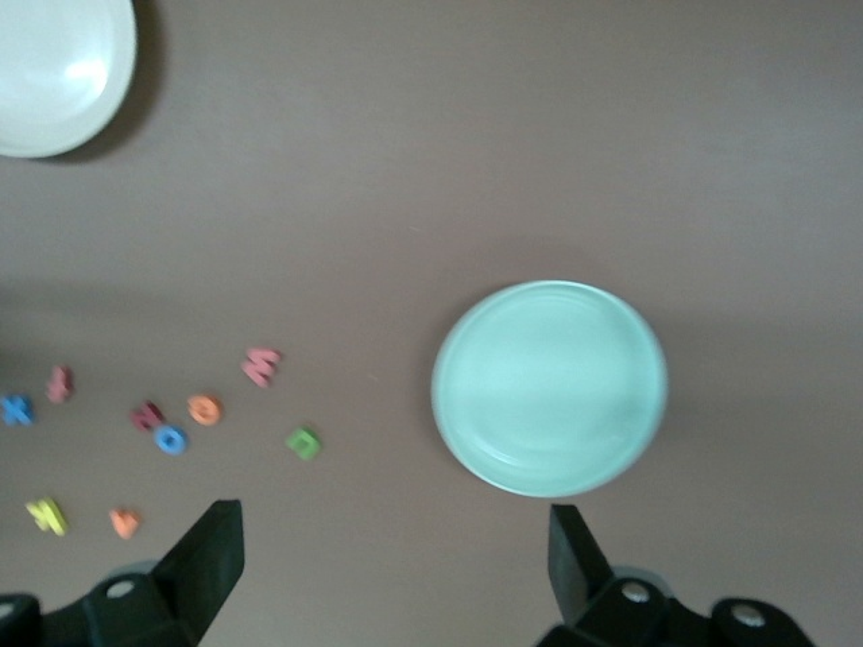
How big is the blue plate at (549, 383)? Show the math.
Physical size ≈ 20.2 cm
Edges: (435, 372), (663, 405)
Apparent size = sqrt((663 - 435)^2 + (405 - 372)^2) = 230 px
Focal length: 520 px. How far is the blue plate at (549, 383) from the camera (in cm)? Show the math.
Depth = focal length * physical size / apparent size = 520 * 20.2 / 230 = 45.7 cm
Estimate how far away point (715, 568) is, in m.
0.512
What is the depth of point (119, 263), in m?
0.463
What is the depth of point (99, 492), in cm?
51.3
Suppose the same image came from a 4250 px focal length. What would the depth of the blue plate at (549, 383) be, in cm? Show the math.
Depth = focal length * physical size / apparent size = 4250 * 20.2 / 230 = 373.3 cm
